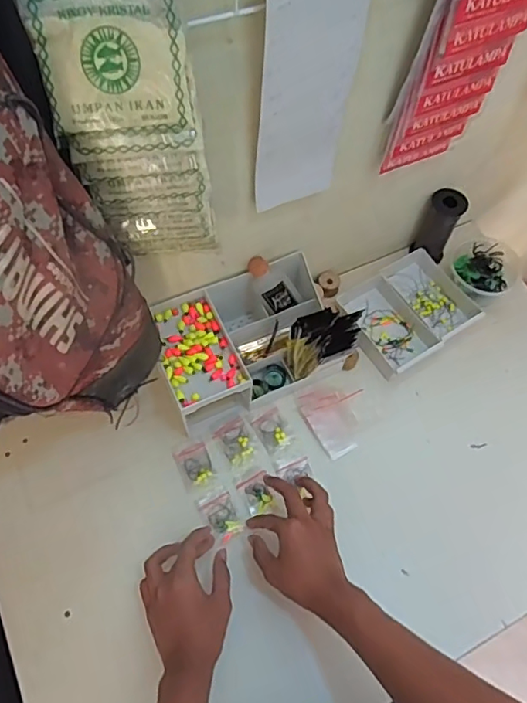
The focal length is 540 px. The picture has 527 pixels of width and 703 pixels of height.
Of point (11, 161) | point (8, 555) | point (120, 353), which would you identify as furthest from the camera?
point (8, 555)

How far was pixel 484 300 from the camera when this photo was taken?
0.762 meters

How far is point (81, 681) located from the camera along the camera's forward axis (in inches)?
22.42

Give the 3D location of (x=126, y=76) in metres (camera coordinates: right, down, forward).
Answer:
(-0.090, -0.180, 0.356)

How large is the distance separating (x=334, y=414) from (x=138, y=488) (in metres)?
0.261

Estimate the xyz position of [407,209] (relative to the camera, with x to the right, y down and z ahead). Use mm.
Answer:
(199, -196, 749)

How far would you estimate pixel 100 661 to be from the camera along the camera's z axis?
58.2 centimetres

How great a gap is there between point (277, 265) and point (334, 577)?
14.68 inches

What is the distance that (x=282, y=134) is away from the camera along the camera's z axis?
19.98 inches

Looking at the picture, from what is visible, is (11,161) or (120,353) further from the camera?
(120,353)

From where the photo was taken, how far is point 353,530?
0.662 m

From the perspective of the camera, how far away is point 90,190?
1.419ft

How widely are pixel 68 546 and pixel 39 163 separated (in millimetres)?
471

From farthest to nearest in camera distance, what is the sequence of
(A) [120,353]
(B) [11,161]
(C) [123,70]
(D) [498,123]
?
(D) [498,123], (A) [120,353], (C) [123,70], (B) [11,161]

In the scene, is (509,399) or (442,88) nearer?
(442,88)

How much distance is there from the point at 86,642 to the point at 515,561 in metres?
0.500

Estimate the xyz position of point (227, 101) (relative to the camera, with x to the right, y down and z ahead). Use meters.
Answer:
(-0.031, -0.217, 0.472)

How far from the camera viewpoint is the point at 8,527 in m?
0.630

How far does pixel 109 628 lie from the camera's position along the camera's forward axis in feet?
1.960

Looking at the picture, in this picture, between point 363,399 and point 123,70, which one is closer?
point 123,70

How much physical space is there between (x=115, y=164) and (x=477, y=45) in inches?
13.87

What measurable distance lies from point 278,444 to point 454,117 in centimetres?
43.3

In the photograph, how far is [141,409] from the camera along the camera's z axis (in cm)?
70.5
